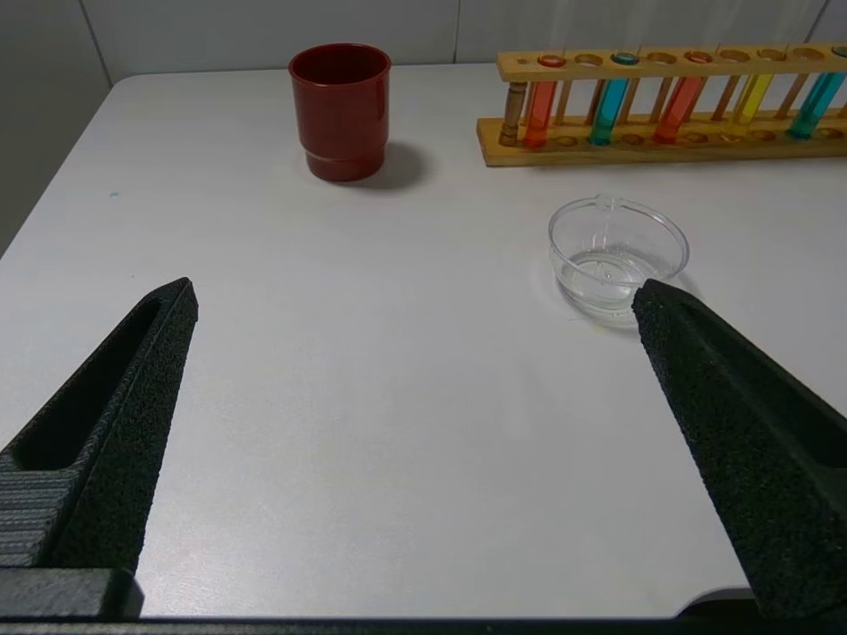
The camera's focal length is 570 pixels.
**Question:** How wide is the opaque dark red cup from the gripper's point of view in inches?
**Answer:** 2.9

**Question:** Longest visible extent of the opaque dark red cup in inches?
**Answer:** 4.5

